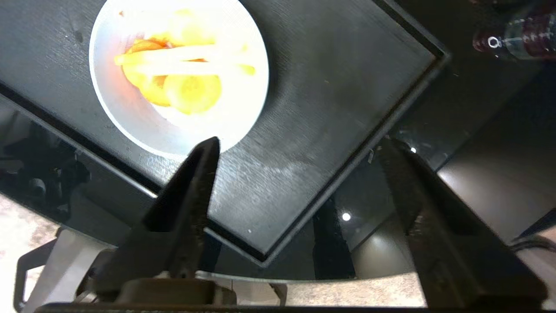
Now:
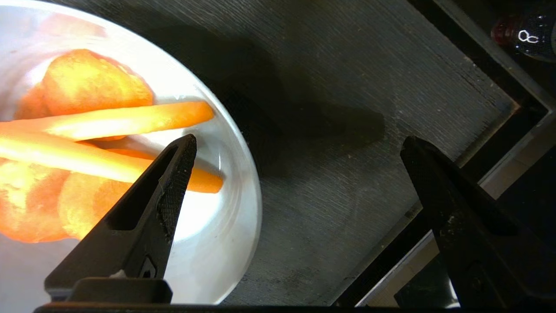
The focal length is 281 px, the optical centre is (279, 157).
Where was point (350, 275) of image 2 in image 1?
[330, 178]
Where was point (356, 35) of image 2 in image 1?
[335, 11]
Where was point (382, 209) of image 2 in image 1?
[352, 128]
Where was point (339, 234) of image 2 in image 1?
[323, 143]
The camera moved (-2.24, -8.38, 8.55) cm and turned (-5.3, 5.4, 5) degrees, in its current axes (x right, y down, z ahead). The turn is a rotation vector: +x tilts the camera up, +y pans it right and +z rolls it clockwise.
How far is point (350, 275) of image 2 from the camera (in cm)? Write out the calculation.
In image 1: (330, 178)
Lens distortion: small
With the camera's turn undone = (330, 178) rotated by (5.3, -5.4, -5) degrees = (303, 149)
Parallax in y = 149 - 275 = -126 px
Pixels from centre = 149 - 157 = -8 px
Depth = (focal length * move down - pixels from centre * move ahead) / parallax = (281 * (-8.38) - (-8) * 8.55) / (-126) = (-2354.78 - (-68.4)) / (-126) = -2286.38 / (-126) = 18.1 cm
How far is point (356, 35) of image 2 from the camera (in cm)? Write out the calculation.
In image 1: (335, 11)
Lens distortion: small
With the camera's turn undone = (335, 11) rotated by (5.3, -5.4, -5) degrees = (296, -25)
Parallax in x = 296 - 356 = -60 px
Pixels from centre = 296 - 279 = 17 px
Depth = (focal length * move right - pixels from centre * move ahead) / parallax = (281 * (-2.24) - 17 * 8.55) / (-60) = (-629.44 - 145.35) / (-60) = -774.79 / (-60) = 12.9 cm
